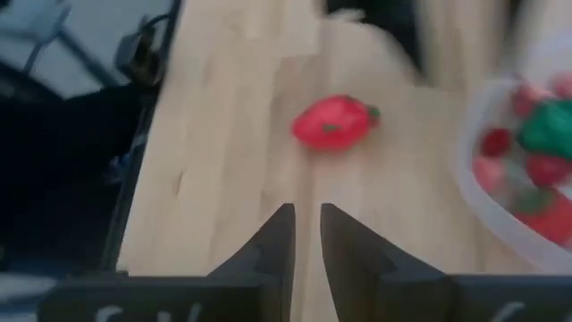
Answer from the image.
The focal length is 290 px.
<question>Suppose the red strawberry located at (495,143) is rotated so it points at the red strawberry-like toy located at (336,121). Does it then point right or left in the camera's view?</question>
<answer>Left.</answer>
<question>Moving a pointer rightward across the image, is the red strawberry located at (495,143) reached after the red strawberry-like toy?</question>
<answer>Yes.</answer>
